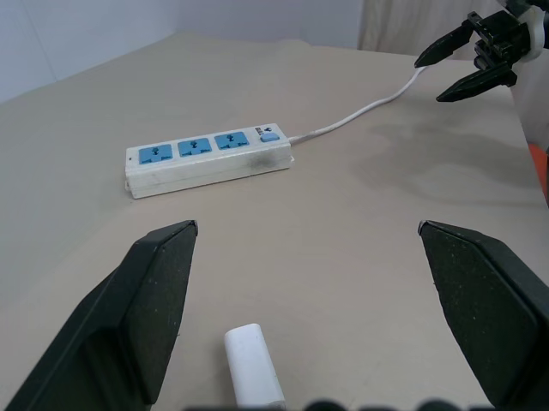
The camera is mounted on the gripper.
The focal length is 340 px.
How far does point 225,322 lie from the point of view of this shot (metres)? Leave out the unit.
0.219
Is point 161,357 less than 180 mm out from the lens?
yes
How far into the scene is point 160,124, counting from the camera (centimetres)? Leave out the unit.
43.5
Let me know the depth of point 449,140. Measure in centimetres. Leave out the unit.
39.8
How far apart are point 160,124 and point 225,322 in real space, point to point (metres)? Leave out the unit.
0.306
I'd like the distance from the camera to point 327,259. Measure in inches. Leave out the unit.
10.3
